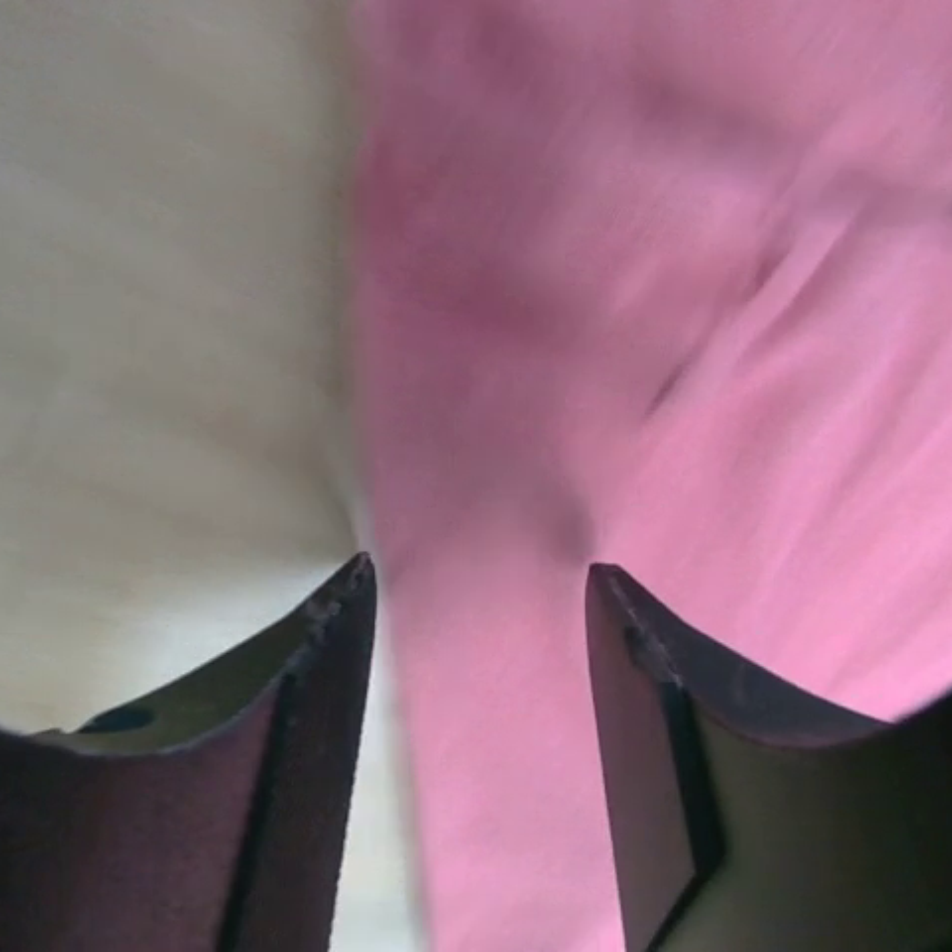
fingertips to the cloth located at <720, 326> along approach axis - 47 mm
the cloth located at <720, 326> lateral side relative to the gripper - right
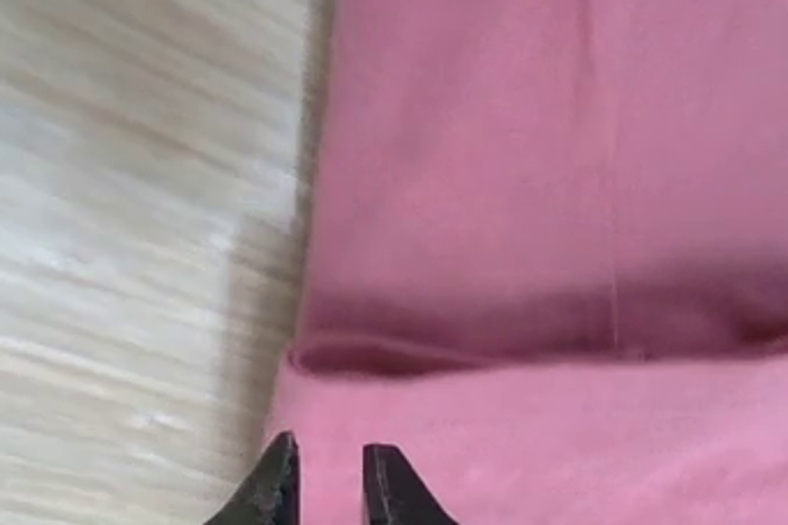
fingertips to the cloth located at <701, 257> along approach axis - 70 mm
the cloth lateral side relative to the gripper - right
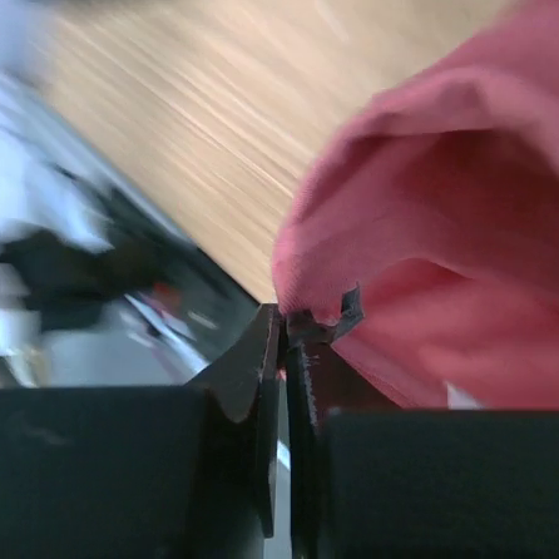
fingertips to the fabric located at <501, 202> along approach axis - 92 mm
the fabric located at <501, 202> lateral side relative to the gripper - right
